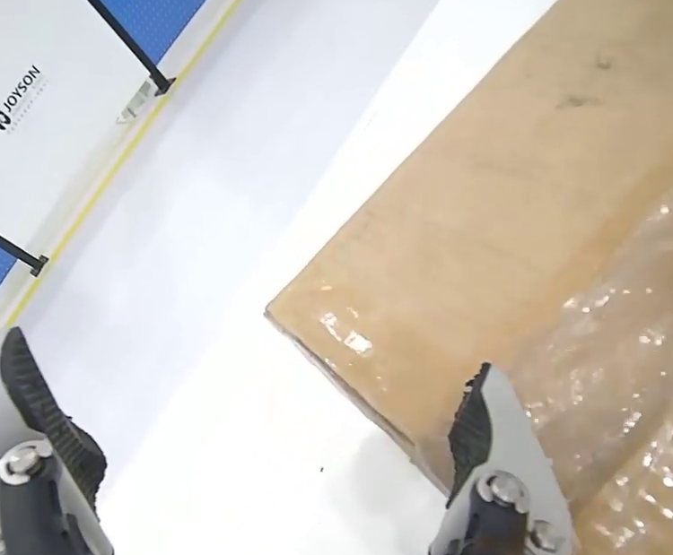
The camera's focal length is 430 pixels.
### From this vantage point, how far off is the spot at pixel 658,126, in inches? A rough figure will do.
It's roughly 7 inches from the lens.

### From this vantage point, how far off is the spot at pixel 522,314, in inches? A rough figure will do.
It's roughly 6 inches from the lens.

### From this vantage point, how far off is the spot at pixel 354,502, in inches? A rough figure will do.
It's roughly 11 inches from the lens.

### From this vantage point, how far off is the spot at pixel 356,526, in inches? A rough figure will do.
It's roughly 11 inches from the lens.

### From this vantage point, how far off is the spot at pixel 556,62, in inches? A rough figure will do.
It's roughly 8 inches from the lens.

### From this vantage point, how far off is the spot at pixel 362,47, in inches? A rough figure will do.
It's roughly 76 inches from the lens.

